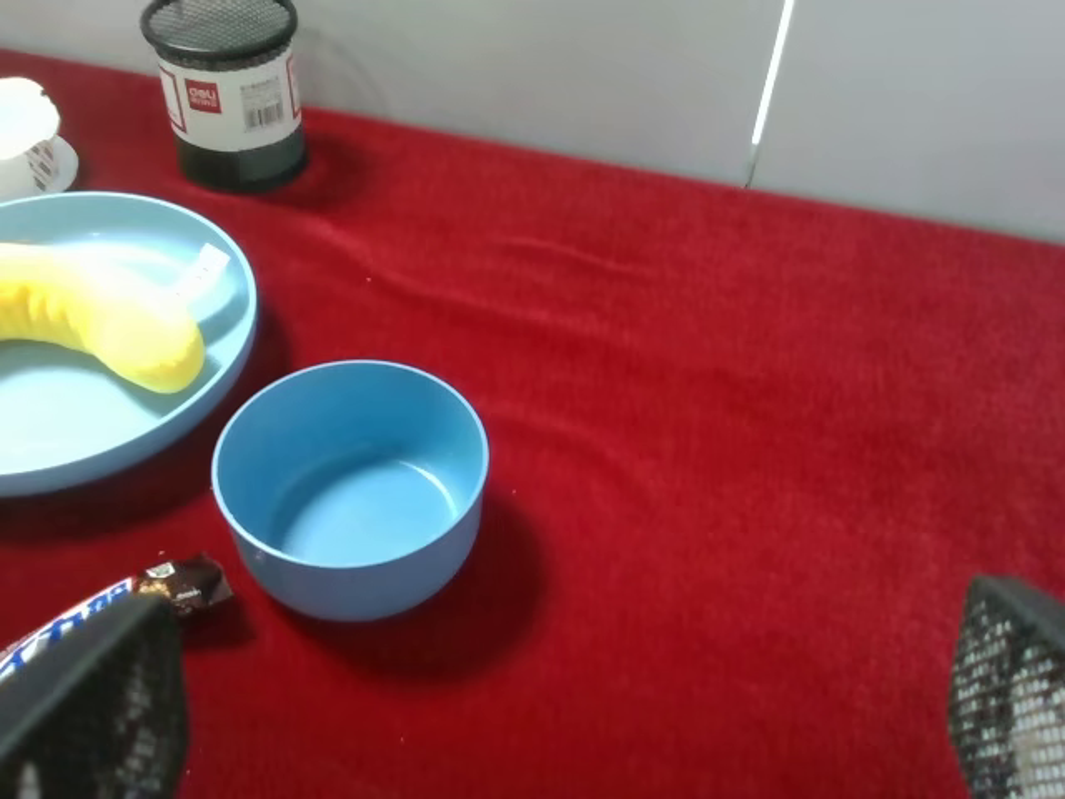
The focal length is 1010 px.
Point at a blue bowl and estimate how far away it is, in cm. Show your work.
Position in the image: (350, 470)
Opposite edges: (350, 362), (350, 620)
Size in the image = 620 - 362 = 258 px
Actual size ~ 11.6 cm
Depth = focal length * actual size / size in the image = 1010 * 11.6 / 258 = 45.4 cm
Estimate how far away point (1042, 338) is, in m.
0.58
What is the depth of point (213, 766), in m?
0.38
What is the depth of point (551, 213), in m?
0.64
